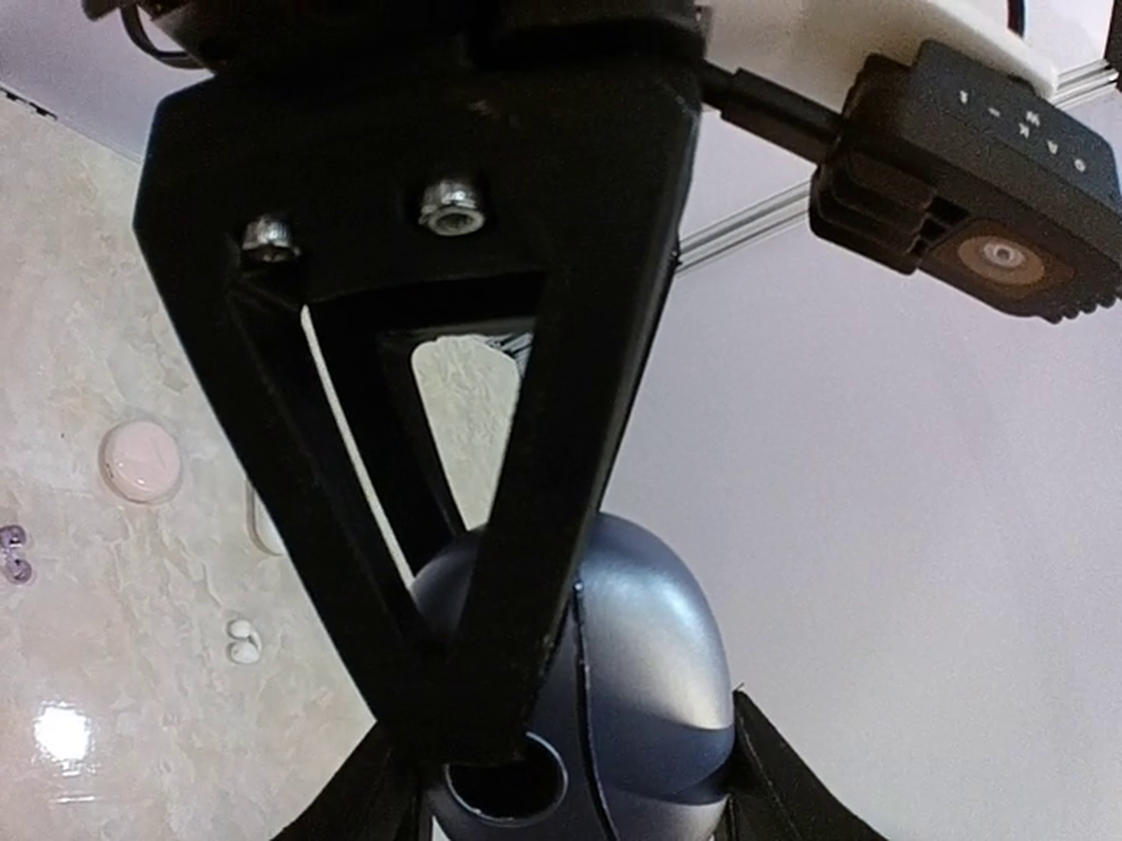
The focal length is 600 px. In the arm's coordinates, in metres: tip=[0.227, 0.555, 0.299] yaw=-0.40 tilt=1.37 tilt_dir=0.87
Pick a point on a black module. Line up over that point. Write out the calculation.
Black module: at (968, 181)
Where the gripper would land: (101, 751)
Gap right in the picture ≈ -0.038 m (measured parallel to the ground, though from here the point appears right of the landing spot)
Gap up in the picture ≈ 0.036 m
Picture right, in the arm's axes = (cos(yaw), sin(yaw)) = (cos(-0.40), sin(-0.40)) = (0.921, -0.389)
Picture up, in the arm's axes = (-sin(yaw), cos(yaw)) = (0.389, 0.921)
Move = gap right × picture right + gap up × picture up = -0.038 × (0.921, -0.389) + 0.036 × (0.389, 0.921) = (-0.021, 0.048) m
Target = tip + move = (0.227, 0.555) + (-0.021, 0.048) = (0.206, 0.603) m
Length of the move = √((-0.021)² + 0.048²) = 0.052 m
Already lined up (within 0.02 m)? 0.052 ≥ 0.02, so no
